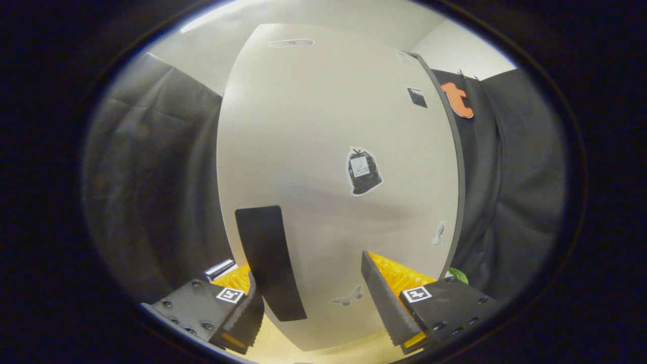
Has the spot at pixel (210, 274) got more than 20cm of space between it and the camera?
yes
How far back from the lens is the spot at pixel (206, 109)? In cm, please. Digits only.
60.2
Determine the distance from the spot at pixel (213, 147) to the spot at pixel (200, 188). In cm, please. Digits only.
25.6
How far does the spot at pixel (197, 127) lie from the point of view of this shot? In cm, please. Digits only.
57.2
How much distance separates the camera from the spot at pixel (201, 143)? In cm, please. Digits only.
61.1
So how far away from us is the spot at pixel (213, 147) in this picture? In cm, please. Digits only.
68.1
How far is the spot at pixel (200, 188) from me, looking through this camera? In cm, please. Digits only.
60.7
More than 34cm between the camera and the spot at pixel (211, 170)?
yes
